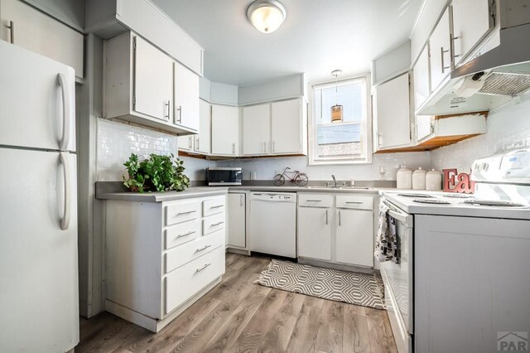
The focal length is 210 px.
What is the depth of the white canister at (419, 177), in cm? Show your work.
Edges: (419, 167), (418, 190)
Actual span ≈ 25.7 cm
Span in pixels = √((419 - 418)² + (190 - 167)²) = 23 px
Depth = focal length × actual span / span in pixels = 210 × 25.7 / 23 = 234.7 cm
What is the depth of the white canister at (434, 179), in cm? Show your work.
Edges: (433, 168), (433, 190)
Actual span ≈ 23.5 cm
Span in pixels = 190 - 168 = 22 px
Depth = focal length × actual span / span in pixels = 210 × 23.5 / 22 = 224.3 cm
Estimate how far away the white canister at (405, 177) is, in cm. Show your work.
Edges: (404, 165), (404, 189)
Actual span ≈ 28.5 cm
Span in pixels = 189 - 165 = 24 px
Depth = focal length × actual span / span in pixels = 210 × 28.5 / 24 = 249.4 cm
